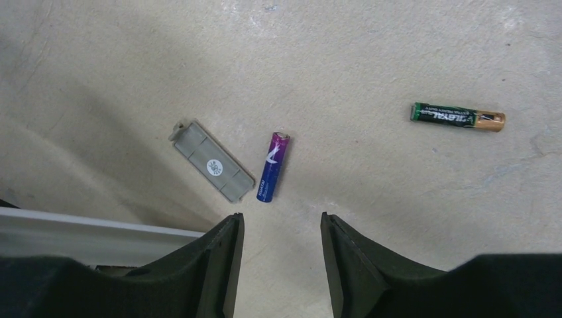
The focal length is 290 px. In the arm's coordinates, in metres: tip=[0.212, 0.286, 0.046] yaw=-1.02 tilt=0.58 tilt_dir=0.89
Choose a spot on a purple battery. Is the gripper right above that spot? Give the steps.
Purple battery: at (273, 165)
Where the gripper would land: (294, 190)
Gap right in the picture ≈ -0.011 m
Gap up in the picture ≈ 0.018 m
Picture right, in the arm's axes = (cos(yaw), sin(yaw)) = (cos(-1.02), sin(-1.02)) = (0.523, -0.852)
Picture up, in the arm's axes = (-sin(yaw), cos(yaw)) = (0.852, 0.523)
Move = gap right · picture right + gap up · picture up = -0.011 · (0.523, -0.852) + 0.018 · (0.852, 0.523) = (0.010, 0.019) m
Target = tip + move = (0.212, 0.286) + (0.010, 0.019) = (0.222, 0.305) m
Length of the move = √(0.010² + 0.019²) = 0.021 m
Lined up (within 0.02 m)? 0.021 ≥ 0.02, so no
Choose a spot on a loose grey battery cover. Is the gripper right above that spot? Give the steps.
Loose grey battery cover: at (212, 169)
Where the gripper would land: (294, 190)
Gap right in the picture ≈ -0.054 m
Gap up in the picture ≈ 0.011 m
Picture right, in the arm's axes = (cos(yaw), sin(yaw)) = (cos(-1.02), sin(-1.02)) = (0.523, -0.852)
Picture up, in the arm's axes = (-sin(yaw), cos(yaw)) = (0.852, 0.523)
Move = gap right · picture right + gap up · picture up = -0.054 · (0.523, -0.852) + 0.011 · (0.852, 0.523) = (-0.019, 0.052) m
Target = tip + move = (0.212, 0.286) + (-0.019, 0.052) = (0.193, 0.338) m
Length of the move = √((-0.019)² + 0.052²) = 0.055 m
Lined up (within 0.02 m)? 0.055 ≥ 0.02, so no
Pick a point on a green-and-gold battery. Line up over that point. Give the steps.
Green-and-gold battery: at (457, 116)
Where the gripper would land: (294, 190)
Gap right in the picture ≈ 0.083 m
Gap up in the picture ≈ 0.050 m
Picture right, in the arm's axes = (cos(yaw), sin(yaw)) = (cos(-1.02), sin(-1.02)) = (0.523, -0.852)
Picture up, in the arm's axes = (-sin(yaw), cos(yaw)) = (0.852, 0.523)
Move = gap right · picture right + gap up · picture up = 0.083 · (0.523, -0.852) + 0.050 · (0.852, 0.523) = (0.086, -0.045) m
Target = tip + move = (0.212, 0.286) + (0.086, -0.045) = (0.298, 0.241) m
Length of the move = √(0.086² + (-0.045)²) = 0.097 m
Lined up to begin with (within 0.02 m)? 0.097 ≥ 0.02, so no
